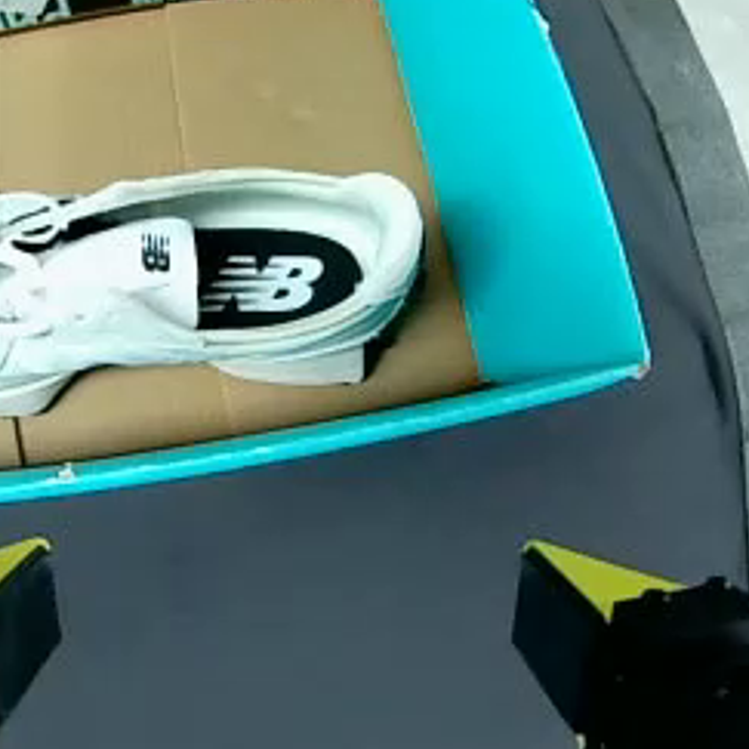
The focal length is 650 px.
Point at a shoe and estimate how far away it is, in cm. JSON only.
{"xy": [260, 275], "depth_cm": 30.3}
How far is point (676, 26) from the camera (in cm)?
43.9
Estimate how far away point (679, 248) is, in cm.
39.1
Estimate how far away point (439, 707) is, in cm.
31.7
